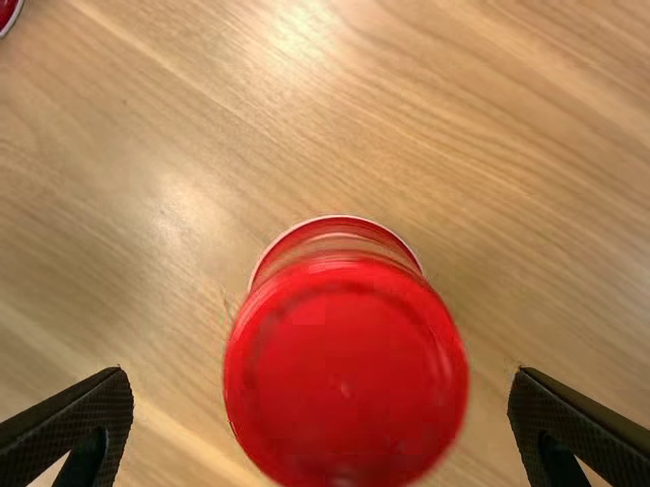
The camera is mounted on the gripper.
The point at (645, 331) has a depth from the camera of 20.6 centimetres.
Between the point at (266, 39) and the point at (295, 389), the one closer to the camera is the point at (295, 389).
The point at (465, 106) is at a depth of 20.6 centimetres.
The segment joining the point at (295, 389) and the point at (645, 331) has a length of 21.0 centimetres.
As the crow flies, the point at (348, 221) to the point at (465, 106) is 8.7 centimetres.
The point at (348, 221) lies at roughly 20.8 centimetres from the camera.
Relative to the camera, the point at (560, 190) sits at a depth of 20.6 centimetres.
